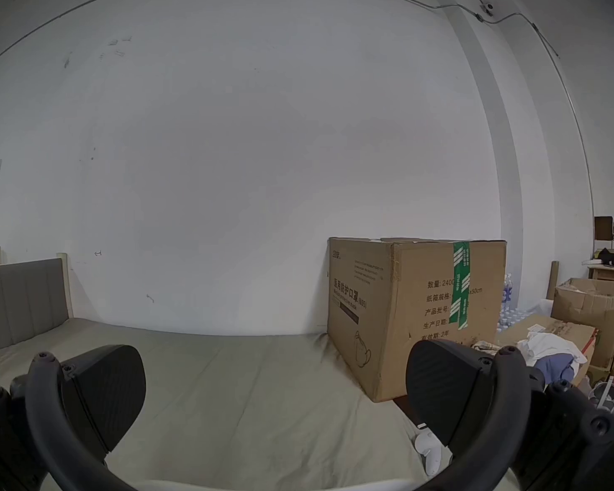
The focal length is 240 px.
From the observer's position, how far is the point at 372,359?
693mm

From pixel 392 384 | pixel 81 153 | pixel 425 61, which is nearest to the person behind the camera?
pixel 392 384

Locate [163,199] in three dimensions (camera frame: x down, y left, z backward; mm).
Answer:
(-225, 716, -1029)

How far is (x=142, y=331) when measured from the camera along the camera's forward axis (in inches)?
38.66

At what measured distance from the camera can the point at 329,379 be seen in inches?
30.48

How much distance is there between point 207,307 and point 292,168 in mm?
822

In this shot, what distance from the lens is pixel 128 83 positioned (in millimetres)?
924

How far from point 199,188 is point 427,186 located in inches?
50.43

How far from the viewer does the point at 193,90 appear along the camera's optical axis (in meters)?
1.02

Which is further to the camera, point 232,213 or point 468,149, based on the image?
point 468,149

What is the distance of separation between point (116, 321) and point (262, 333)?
32.91 inches

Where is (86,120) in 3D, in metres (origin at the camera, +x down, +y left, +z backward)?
(-0.758, 1.345, -0.879)

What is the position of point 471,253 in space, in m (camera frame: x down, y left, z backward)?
(0.034, -0.534, -0.663)

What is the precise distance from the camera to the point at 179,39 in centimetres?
96.2

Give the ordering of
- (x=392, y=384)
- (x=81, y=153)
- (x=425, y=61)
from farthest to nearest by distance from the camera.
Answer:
(x=425, y=61) > (x=81, y=153) > (x=392, y=384)

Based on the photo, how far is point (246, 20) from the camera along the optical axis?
3.386 ft

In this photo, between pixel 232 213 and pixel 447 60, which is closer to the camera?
pixel 232 213

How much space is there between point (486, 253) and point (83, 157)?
2.01 metres

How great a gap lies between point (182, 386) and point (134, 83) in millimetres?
1599

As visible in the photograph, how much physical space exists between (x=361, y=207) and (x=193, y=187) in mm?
866

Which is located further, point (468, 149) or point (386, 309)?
point (468, 149)

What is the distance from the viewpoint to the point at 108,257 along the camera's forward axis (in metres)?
0.98

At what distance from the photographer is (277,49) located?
1.08m
